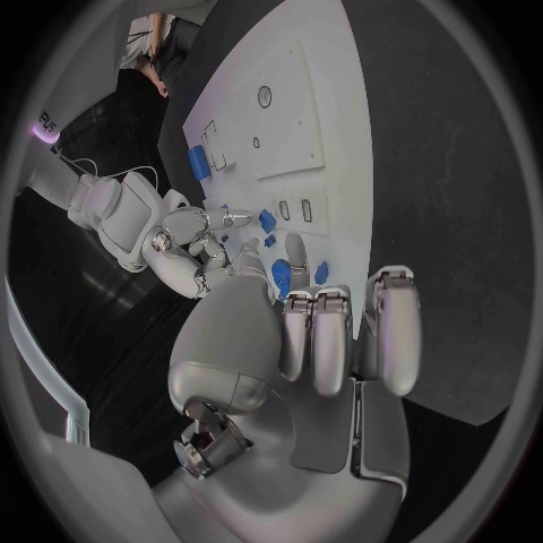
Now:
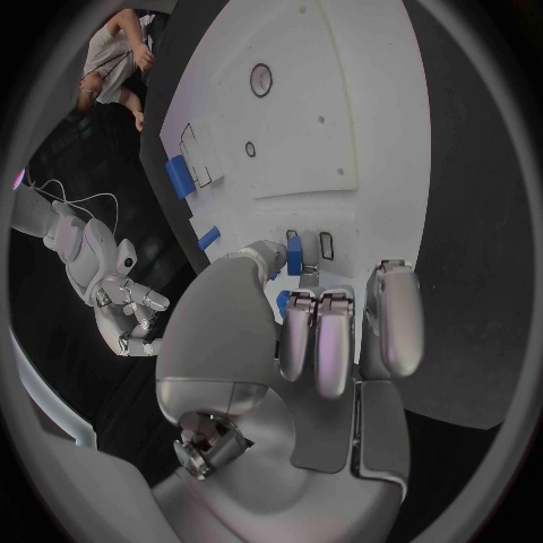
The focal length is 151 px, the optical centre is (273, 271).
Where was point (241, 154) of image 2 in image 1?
[249, 146]
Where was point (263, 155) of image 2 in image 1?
[264, 147]
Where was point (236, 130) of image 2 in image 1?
[247, 129]
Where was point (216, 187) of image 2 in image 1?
[228, 171]
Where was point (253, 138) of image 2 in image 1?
[258, 135]
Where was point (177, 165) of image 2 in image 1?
[197, 153]
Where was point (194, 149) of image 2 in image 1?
[214, 141]
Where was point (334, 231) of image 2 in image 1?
[310, 198]
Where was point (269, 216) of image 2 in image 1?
[267, 191]
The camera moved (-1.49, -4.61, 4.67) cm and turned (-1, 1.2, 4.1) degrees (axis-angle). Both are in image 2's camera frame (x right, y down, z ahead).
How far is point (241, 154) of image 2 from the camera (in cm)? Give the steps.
In image 1: (249, 146)
Lens distortion: too large to triangulate
Estimated depth ≈ 12.7 cm
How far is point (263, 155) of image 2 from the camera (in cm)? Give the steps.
In image 1: (264, 147)
Lens distortion: too large to triangulate
Estimated depth ≈ 11.4 cm
